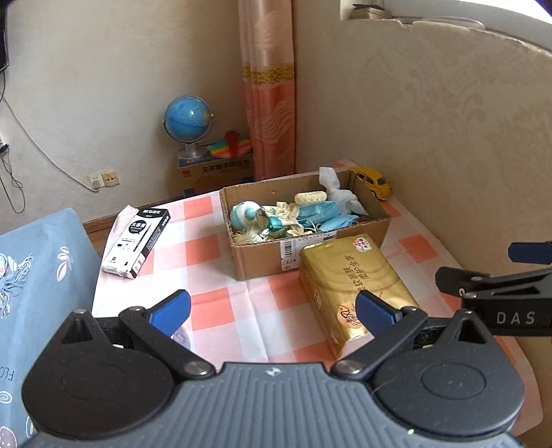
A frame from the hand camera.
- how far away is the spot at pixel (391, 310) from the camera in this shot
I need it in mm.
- 99 mm
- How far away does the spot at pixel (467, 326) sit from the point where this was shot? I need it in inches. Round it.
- 3 in
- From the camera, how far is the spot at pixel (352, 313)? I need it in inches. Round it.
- 9 in
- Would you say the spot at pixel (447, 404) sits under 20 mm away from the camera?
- no
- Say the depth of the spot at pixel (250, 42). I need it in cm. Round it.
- 68 cm
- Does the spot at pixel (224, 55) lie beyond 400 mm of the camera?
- yes
